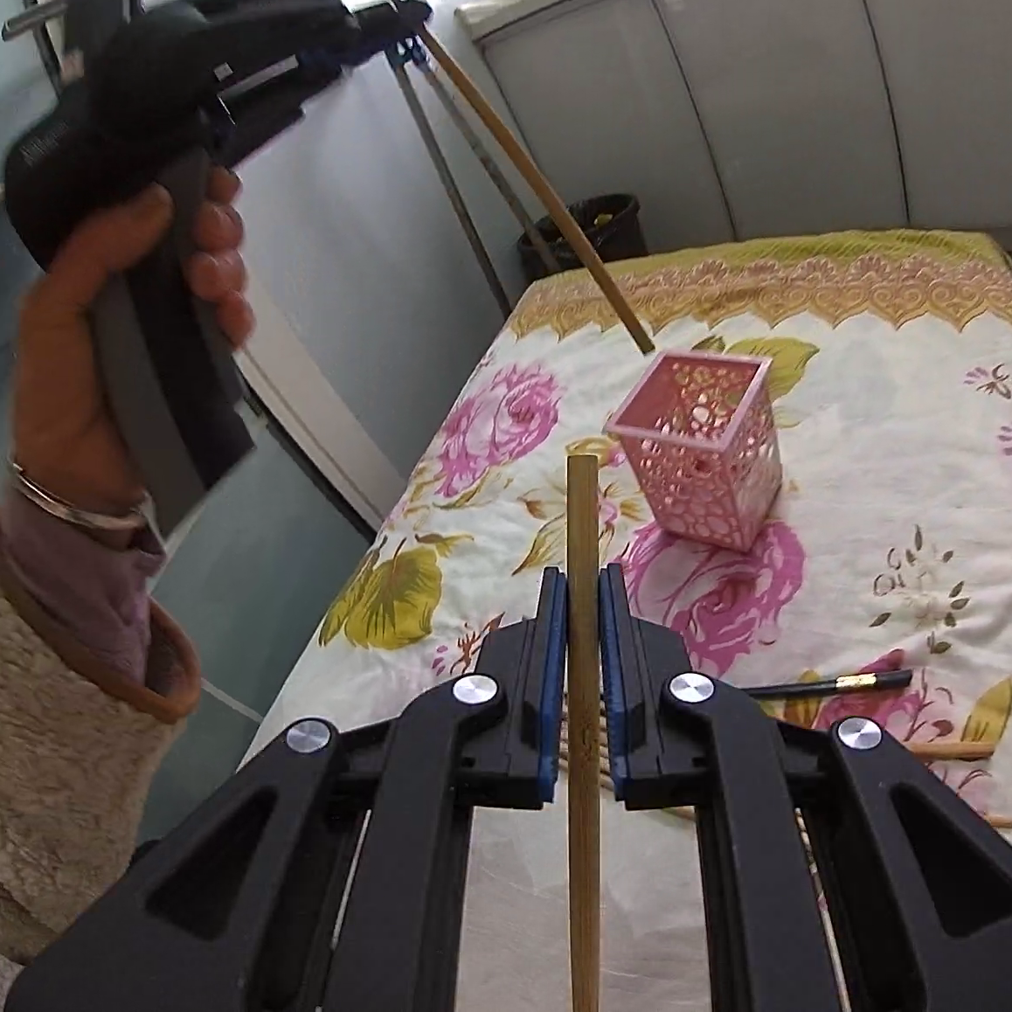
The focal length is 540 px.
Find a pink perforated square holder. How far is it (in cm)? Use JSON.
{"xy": [700, 448], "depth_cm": 26.9}
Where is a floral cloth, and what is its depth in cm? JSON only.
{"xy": [897, 435], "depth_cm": 34.0}
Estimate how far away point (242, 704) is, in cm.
45.5
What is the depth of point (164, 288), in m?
0.118
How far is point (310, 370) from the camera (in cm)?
52.6
